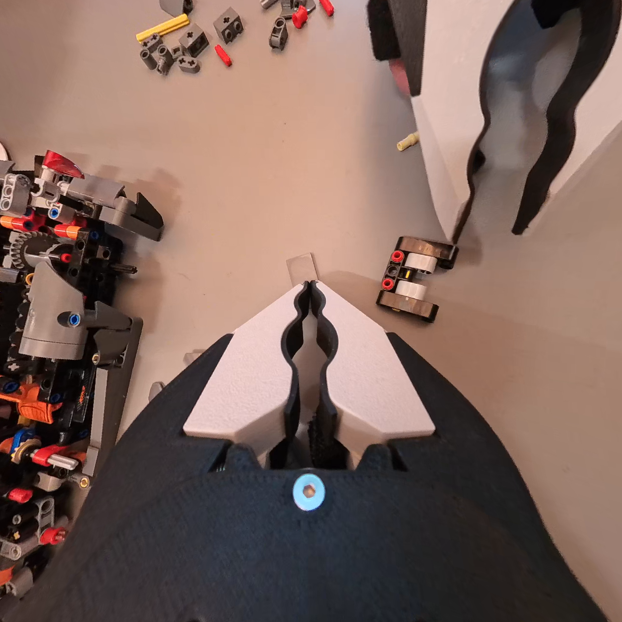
In this image, which is closer: pixel 566,254 or pixel 0,150? Answer in a sentence.
Between pixel 566,254 and pixel 0,150, the lens is nearest to pixel 566,254.
In terms of distance to the camera, which is greater: pixel 551,172 or pixel 10,31? Answer in a sentence.
Between pixel 551,172 and pixel 10,31, the greater distance from the camera belongs to pixel 10,31.
depth from camera for pixel 590,485
Measure in mm. Tell me briefly.
The camera depth at pixel 590,485 is 128 millimetres.
Which is more close to camera, pixel 443,427 or pixel 59,310? Answer in a sentence.
The nearer to the camera, of pixel 443,427 and pixel 59,310, is pixel 443,427.
